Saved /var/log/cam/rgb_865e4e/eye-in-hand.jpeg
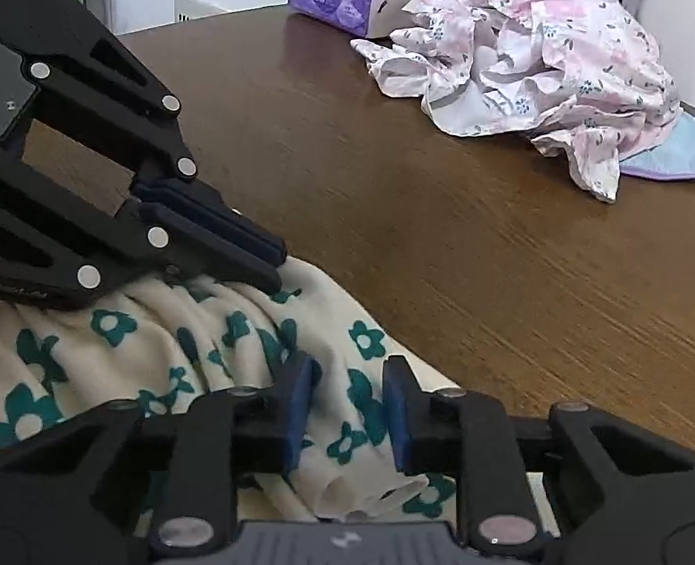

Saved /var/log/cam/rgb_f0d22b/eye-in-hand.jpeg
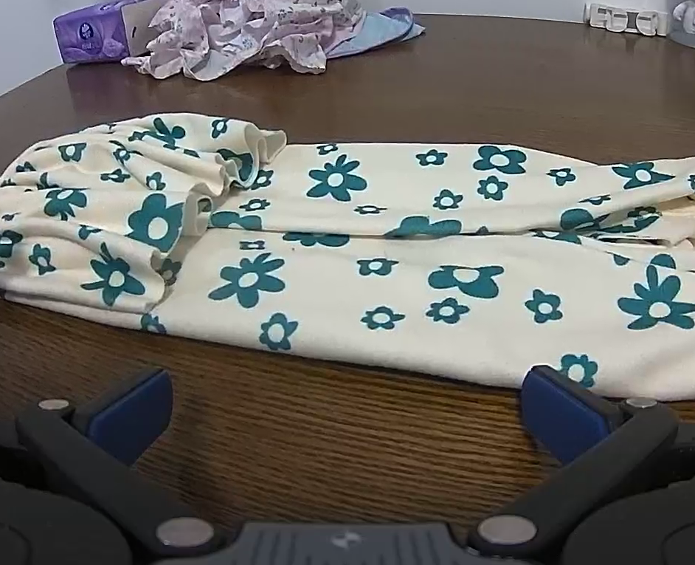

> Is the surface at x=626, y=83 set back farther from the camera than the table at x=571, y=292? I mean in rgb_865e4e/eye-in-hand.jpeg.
Yes
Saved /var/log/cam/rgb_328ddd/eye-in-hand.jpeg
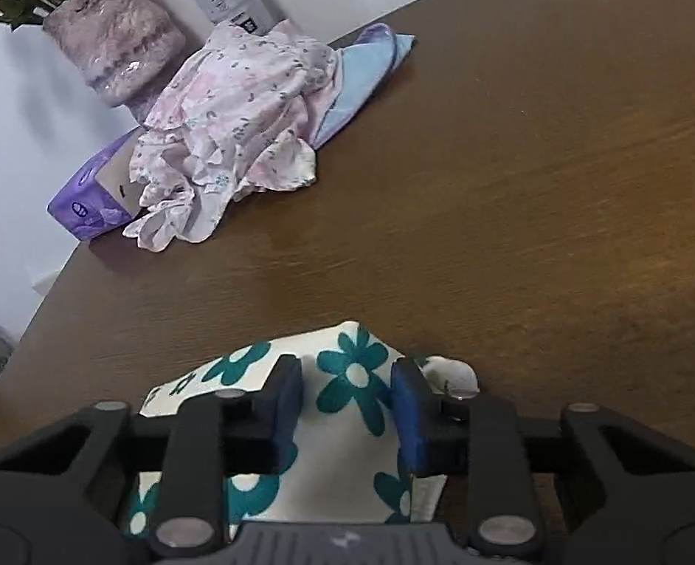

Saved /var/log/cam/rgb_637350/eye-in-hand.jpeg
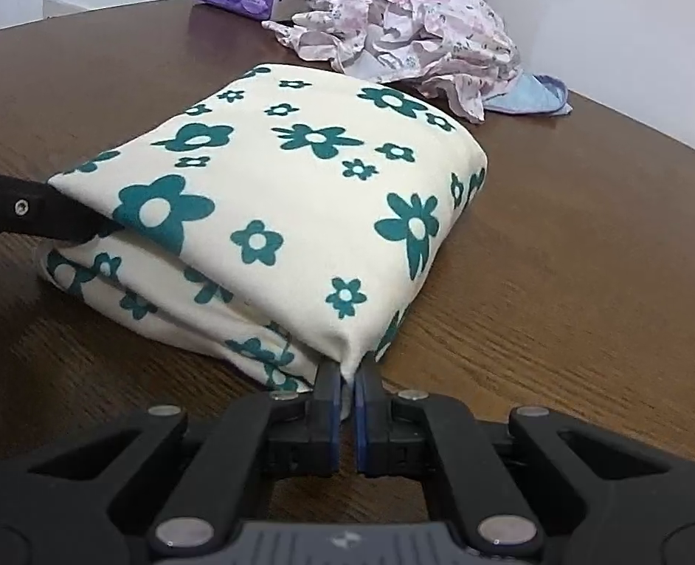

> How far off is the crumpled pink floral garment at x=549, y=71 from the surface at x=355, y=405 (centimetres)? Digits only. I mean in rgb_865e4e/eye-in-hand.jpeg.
25.6
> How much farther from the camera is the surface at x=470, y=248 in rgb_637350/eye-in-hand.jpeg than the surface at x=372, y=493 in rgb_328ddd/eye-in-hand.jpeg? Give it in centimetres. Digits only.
14.0
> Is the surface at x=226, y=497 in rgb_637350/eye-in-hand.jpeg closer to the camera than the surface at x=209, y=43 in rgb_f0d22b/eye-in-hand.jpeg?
Yes
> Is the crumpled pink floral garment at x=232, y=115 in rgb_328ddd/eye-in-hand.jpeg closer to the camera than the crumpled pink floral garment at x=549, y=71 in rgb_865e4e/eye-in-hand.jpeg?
No
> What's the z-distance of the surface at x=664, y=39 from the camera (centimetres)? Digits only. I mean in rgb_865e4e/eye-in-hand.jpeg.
47.2
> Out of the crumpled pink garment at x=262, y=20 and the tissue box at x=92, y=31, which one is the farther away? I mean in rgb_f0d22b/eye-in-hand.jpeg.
tissue box
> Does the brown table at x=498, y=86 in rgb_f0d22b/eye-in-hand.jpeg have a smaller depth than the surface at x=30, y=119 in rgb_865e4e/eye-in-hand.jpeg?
No
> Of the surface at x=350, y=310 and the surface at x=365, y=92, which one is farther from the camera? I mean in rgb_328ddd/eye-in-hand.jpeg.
surface at x=365, y=92
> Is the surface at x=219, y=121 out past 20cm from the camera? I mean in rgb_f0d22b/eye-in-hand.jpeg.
Yes
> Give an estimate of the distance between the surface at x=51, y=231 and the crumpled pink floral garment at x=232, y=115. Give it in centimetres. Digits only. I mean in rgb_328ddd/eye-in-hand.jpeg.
88.1
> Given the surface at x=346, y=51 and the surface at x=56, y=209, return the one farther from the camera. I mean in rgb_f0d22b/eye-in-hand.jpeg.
surface at x=346, y=51
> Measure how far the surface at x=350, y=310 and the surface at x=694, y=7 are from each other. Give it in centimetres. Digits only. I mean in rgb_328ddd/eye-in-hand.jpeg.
28.1
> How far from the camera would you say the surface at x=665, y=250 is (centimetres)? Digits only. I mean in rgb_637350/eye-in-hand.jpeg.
33.4
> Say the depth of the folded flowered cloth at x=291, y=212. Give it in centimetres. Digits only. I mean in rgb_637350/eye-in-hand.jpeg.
17.3
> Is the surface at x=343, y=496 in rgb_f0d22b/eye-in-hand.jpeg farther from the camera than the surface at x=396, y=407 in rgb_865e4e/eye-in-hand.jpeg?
Yes
